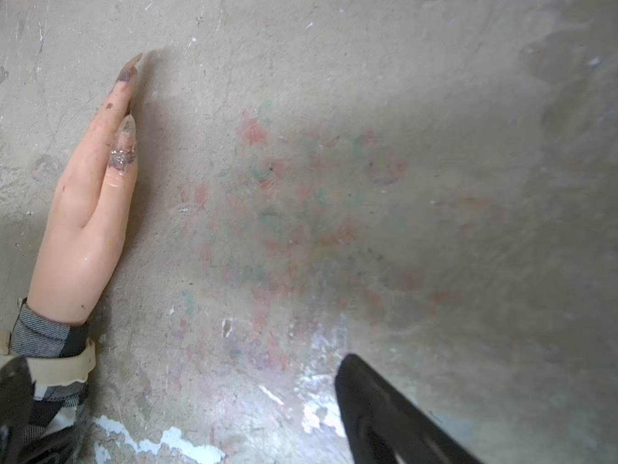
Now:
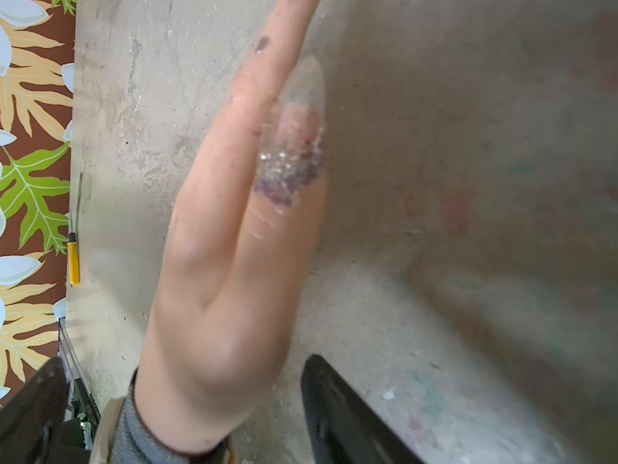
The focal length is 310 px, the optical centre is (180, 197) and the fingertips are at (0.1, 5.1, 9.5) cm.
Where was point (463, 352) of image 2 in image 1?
[202, 271]
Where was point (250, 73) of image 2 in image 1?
[104, 117]
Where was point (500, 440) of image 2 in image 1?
[215, 312]
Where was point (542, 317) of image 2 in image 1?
[228, 243]
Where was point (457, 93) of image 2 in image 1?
[202, 137]
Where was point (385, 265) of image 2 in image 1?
[171, 232]
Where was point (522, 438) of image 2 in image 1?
[224, 306]
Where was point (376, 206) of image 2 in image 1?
[168, 198]
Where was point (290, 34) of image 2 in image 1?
[122, 105]
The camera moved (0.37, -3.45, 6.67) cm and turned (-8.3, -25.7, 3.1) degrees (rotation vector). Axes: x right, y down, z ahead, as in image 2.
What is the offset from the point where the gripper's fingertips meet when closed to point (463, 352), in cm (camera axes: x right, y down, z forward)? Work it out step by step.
Match in image 1: (202, 271)
Lens distortion: small
With the camera's turn undone = (202, 271) rotated by (8.3, 25.7, -3.1) degrees = (358, 226)
Shift in y = 226 − 352 = -126 px
Pixels from centre = 226 − 197 = 29 px
Depth = (focal length × move down − pixels from centre × move ahead) / shift = (310 × (-3.45) − 29 × 6.67) / (-126) = (-1069.5 − 193.43) / (-126) = -1262.93 / (-126) = 10.0 cm
Right of the camera ≈ 9.1 cm
Down from the camera ≈ 4.7 cm
From the fingertips = (right, down, depth) − fingertips = (9.1, 4.7, 10.0) − (0.1, 5.1, 9.5) = (9.0, -0.4, 0.5) cm
If I closed now, would that point be between the fingertips? no
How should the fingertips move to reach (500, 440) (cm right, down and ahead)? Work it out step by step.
Match in image 1: (215, 312)
Lens distortion: small
With the camera's turn undone = (215, 312) rotated by (8.3, 25.7, -3.1) degrees = (376, 271)
Shift in y = 271 − 440 = -169 px
Pixels from centre = 271 − 197 = 74 px
Depth = (focal length × move down − pixels from centre × move ahead) / shift = (310 × (-3.45) − 74 × 6.67) / (-169) = (-1069.5 − 493.58) / (-169) = -1563.08 / (-169) = 9.2 cm
Right of the camera ≈ 9.6 cm
Down from the camera ≈ 6.8 cm
From the fingertips = (right, down, depth) − fingertips = (9.6, 6.8, 9.2) − (0.1, 5.1, 9.5) = (9.5, 1.7, -0.3) cm
If I closed now, would that point be between the fingertips? no
